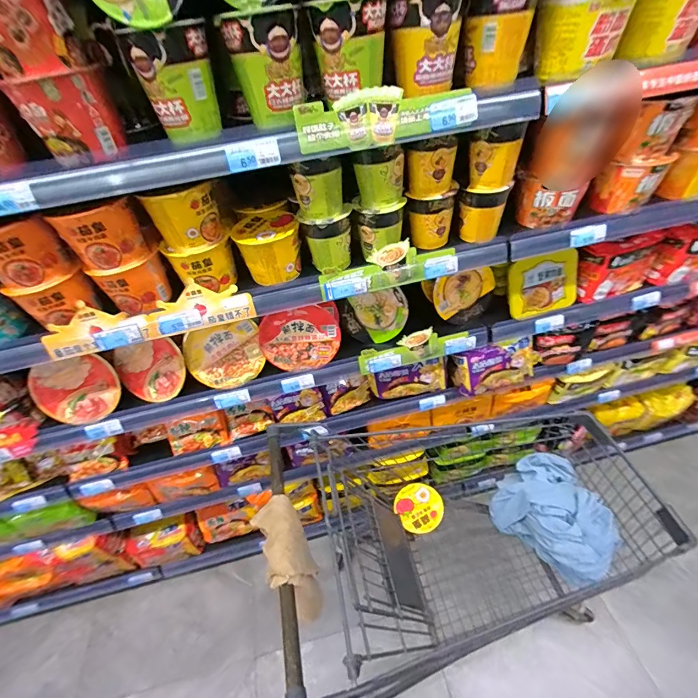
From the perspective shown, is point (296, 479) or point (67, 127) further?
point (296, 479)

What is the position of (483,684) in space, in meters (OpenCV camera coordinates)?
(0.415, 1.039, 1.148)

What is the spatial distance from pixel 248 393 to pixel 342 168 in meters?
0.552

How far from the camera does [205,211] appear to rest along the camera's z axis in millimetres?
647

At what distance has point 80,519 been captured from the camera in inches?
44.04

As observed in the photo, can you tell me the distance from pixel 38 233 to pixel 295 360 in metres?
0.524

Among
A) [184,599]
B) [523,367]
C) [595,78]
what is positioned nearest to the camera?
[595,78]

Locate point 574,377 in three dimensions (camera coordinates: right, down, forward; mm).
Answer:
(730, 92, 1197)

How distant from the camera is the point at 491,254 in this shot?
801 mm

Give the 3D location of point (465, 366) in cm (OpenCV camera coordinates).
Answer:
(32.1, 4.8, 101.7)

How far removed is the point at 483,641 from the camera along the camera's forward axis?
3.025ft

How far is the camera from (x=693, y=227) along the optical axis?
932 millimetres

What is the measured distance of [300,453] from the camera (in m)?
1.148

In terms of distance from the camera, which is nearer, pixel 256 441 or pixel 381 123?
pixel 381 123

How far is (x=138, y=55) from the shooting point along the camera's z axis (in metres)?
0.480

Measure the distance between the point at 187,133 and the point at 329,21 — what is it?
0.251 metres

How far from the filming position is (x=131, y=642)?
51.84 inches

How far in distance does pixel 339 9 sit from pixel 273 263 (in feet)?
1.265

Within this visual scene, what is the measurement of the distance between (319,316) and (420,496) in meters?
0.599

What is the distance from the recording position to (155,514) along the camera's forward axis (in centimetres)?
118.6

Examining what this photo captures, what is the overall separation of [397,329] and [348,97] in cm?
52.8

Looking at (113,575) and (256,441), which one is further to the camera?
(113,575)

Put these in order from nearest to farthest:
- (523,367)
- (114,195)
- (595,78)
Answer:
(114,195), (595,78), (523,367)
